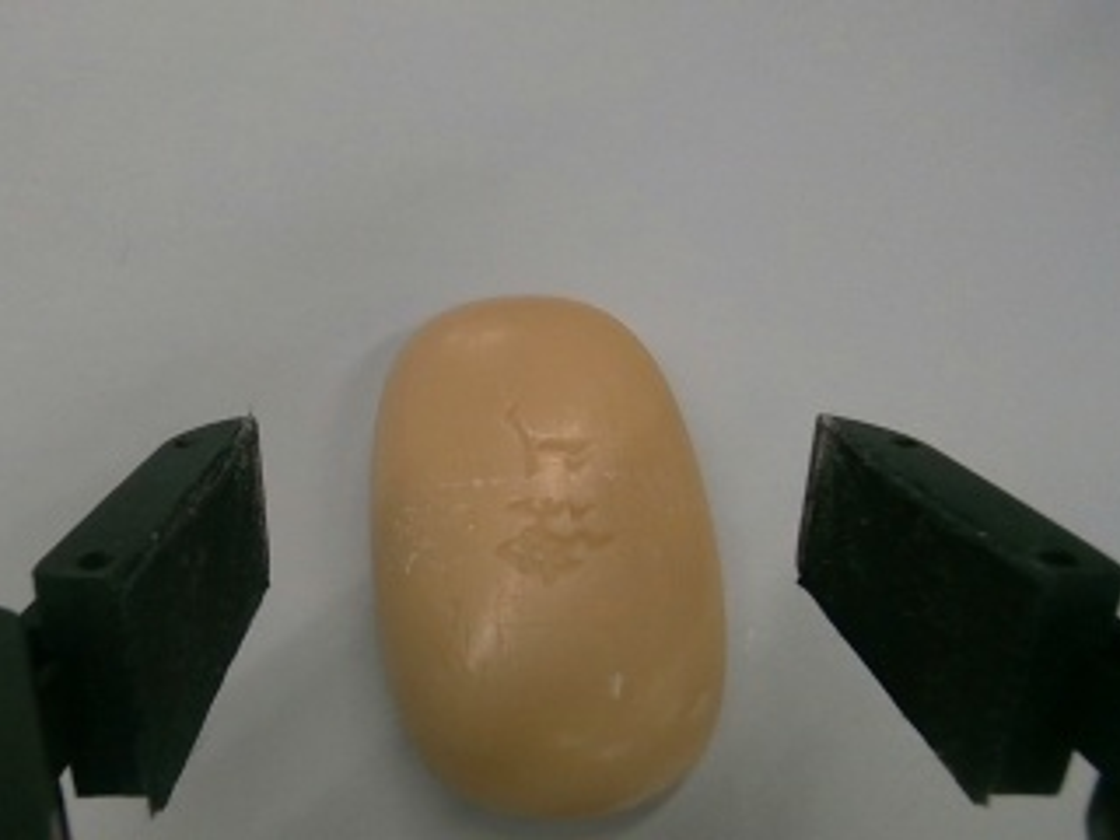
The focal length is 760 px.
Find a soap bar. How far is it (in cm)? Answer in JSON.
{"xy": [547, 561], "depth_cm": 12.1}
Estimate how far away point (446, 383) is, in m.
0.137
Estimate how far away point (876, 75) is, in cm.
20.7
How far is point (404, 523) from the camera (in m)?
0.127
